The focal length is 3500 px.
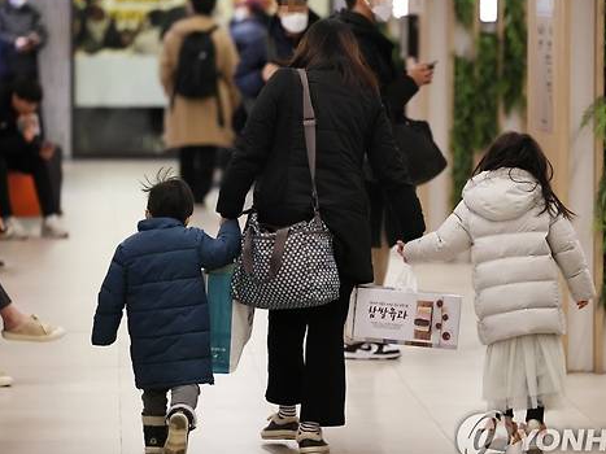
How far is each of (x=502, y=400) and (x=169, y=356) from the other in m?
1.16

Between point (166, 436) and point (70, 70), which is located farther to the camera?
point (70, 70)

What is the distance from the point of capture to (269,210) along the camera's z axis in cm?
1212

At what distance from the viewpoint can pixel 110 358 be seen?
16189 millimetres

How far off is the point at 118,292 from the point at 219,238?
0.42 meters

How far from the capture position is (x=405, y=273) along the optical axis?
50.8 feet

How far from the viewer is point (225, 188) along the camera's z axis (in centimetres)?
1217

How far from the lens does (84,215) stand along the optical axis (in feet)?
92.7

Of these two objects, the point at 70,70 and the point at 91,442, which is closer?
the point at 91,442

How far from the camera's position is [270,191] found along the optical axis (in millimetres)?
12110

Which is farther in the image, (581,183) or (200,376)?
(581,183)

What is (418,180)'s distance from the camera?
621 inches

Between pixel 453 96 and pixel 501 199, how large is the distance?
36.1 feet

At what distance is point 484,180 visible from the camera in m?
12.0

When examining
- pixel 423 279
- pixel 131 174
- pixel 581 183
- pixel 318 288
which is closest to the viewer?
pixel 318 288

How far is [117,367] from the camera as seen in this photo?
1575cm

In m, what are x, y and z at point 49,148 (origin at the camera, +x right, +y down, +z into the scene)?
(-1.84, -0.57, 25.50)

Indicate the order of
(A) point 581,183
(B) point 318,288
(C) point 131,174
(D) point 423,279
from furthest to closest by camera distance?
(C) point 131,174
(D) point 423,279
(A) point 581,183
(B) point 318,288

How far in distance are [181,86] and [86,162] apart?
9.65 meters

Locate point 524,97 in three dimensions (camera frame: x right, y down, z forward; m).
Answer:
(1.34, -0.78, 21.11)

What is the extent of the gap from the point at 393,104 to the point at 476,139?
6.98m

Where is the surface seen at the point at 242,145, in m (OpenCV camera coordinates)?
(-0.21, -0.28, 12.03)

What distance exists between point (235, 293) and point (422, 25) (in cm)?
1093
